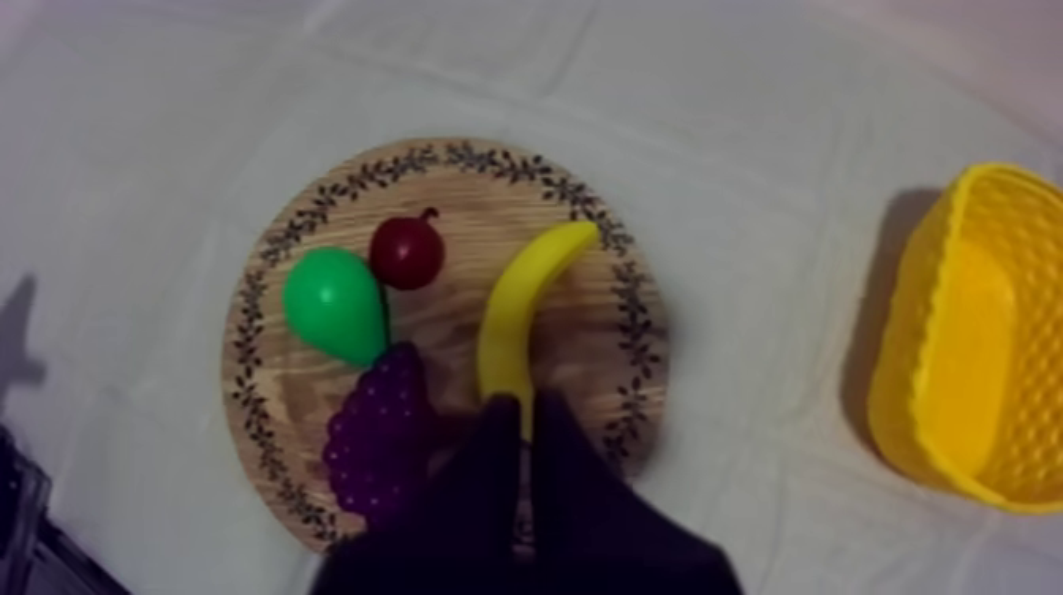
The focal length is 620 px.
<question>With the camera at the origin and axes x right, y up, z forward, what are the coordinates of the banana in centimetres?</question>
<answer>(0.4, 3.0, 37.3)</answer>
